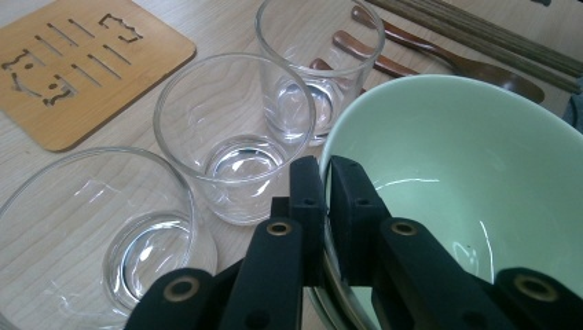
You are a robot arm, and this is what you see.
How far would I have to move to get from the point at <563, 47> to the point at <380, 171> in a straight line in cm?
30.1
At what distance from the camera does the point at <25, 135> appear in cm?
21.5
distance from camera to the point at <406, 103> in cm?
12.6
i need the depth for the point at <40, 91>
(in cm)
22.9
